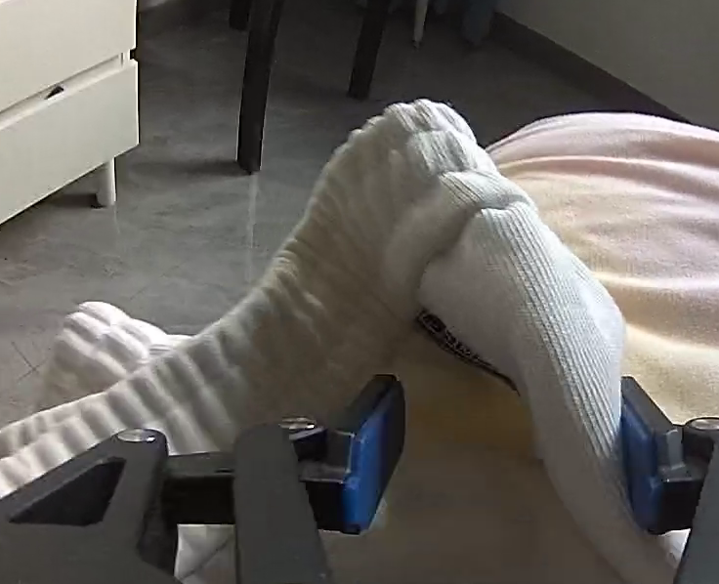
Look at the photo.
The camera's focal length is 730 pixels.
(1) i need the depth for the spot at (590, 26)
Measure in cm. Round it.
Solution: 150
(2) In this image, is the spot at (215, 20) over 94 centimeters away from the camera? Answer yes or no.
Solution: Yes.
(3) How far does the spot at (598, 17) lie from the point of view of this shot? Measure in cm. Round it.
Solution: 147
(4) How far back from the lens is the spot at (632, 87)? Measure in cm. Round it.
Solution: 151
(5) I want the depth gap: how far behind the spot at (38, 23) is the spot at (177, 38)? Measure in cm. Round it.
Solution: 69
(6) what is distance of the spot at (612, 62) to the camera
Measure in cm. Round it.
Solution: 151
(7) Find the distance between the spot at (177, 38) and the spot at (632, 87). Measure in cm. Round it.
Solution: 101
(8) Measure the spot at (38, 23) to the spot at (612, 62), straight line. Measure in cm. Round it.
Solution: 122
